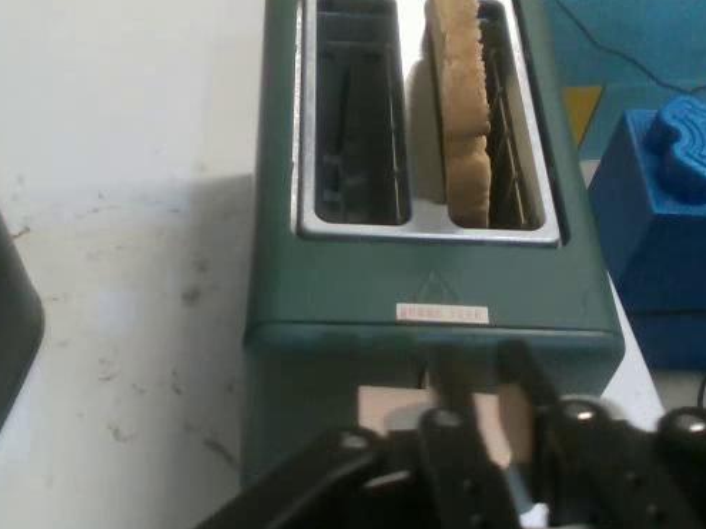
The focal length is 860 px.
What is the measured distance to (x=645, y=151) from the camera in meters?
0.93

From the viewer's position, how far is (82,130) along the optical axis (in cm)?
53.3

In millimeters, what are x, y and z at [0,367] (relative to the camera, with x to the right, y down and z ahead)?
(-162, 47, 397)

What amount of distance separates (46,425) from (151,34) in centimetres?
29.5

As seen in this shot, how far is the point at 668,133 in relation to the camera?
2.979 feet

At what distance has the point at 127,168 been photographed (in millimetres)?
518

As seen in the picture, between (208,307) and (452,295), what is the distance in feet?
0.68

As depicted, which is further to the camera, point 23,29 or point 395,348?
point 23,29

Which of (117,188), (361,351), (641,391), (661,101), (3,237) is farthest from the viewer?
(661,101)

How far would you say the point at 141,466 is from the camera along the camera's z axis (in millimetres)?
408

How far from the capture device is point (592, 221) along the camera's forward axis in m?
0.32

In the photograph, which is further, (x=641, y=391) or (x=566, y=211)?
(x=641, y=391)

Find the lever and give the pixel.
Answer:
[388, 409]

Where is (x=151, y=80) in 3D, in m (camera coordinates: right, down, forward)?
(-0.133, -0.122, 0.566)

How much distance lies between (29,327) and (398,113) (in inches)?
8.39

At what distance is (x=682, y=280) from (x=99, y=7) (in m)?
0.68

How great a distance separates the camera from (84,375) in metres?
0.43

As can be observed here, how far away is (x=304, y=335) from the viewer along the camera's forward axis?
0.28 m
